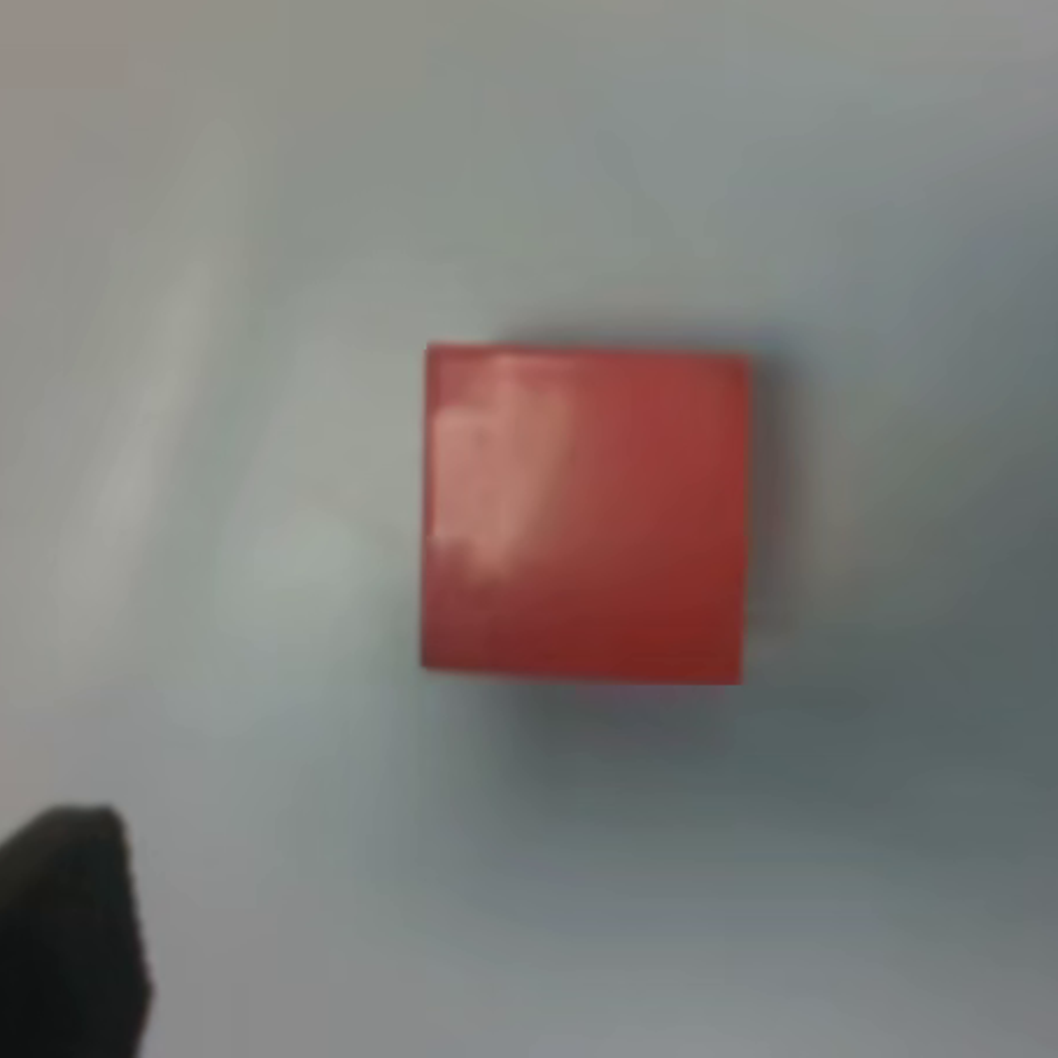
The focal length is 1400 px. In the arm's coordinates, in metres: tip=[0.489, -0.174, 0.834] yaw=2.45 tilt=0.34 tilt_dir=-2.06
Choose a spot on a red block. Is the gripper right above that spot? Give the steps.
Red block: pixel (586, 516)
Spot straight below the gripper: (644, 676)
Error right in the picture ~ -0.006 m
Error up in the picture ~ 0.026 m
Picture right, in the arm's axes = (cos(yaw), sin(yaw)) = (cos(2.45), sin(2.45)) = (-0.770, 0.638)
Picture up, in the arm's axes = (-sin(yaw), cos(yaw)) = (-0.638, -0.770)
Move = error right * picture right + error up * picture up = -0.006 * (-0.770, 0.638) + 0.026 * (-0.638, -0.770) = (-0.012, -0.024) m
New position = tip + move = (0.489, -0.174) + (-0.012, -0.024) = (0.477, -0.198) m
Length of the move = sqrt((-0.012)**2 + (-0.024)**2) = 0.027 m
Lined up (within 0.02 m)? 0.027 >= 0.02, so no
